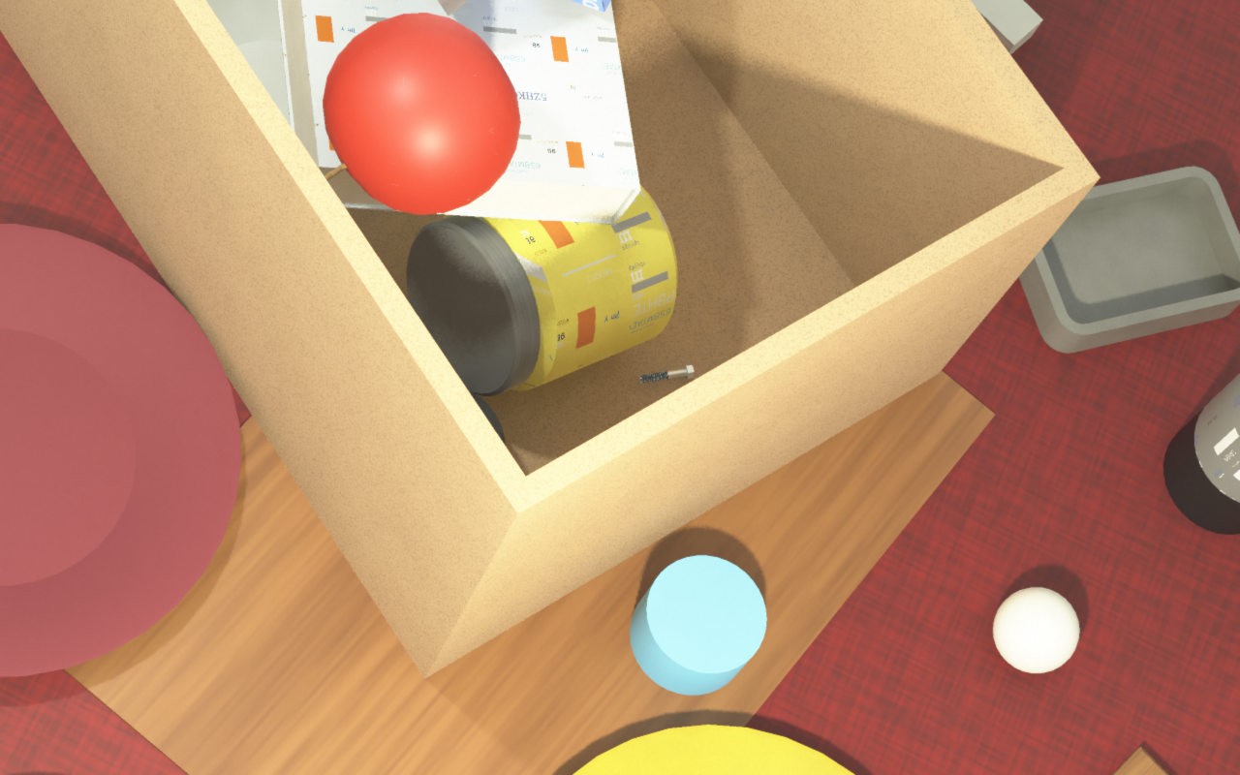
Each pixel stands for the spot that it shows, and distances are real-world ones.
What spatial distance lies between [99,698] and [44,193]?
244 millimetres

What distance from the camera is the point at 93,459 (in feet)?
4.654

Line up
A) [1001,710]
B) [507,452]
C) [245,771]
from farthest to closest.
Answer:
[1001,710], [245,771], [507,452]

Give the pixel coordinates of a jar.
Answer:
(541, 293)

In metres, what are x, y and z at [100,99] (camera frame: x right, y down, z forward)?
(-0.231, -0.128, 1.413)

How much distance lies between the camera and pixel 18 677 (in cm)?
138.0

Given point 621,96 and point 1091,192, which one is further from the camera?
point 1091,192

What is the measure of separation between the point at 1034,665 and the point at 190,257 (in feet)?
1.402

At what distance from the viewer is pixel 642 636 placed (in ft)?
4.680

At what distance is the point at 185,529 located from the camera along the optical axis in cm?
140.5

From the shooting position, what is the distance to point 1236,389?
1464mm

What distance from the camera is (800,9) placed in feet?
4.771

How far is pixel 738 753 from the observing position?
141.8 cm

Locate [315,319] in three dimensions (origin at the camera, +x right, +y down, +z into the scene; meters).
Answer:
(-0.126, -0.028, 1.310)

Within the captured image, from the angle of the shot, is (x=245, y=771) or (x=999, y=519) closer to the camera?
(x=245, y=771)

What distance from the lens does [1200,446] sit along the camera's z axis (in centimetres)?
149.9

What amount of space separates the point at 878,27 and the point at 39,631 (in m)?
0.453

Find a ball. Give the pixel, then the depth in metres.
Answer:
(1036, 630), 1.453 metres

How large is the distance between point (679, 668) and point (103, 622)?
0.836ft
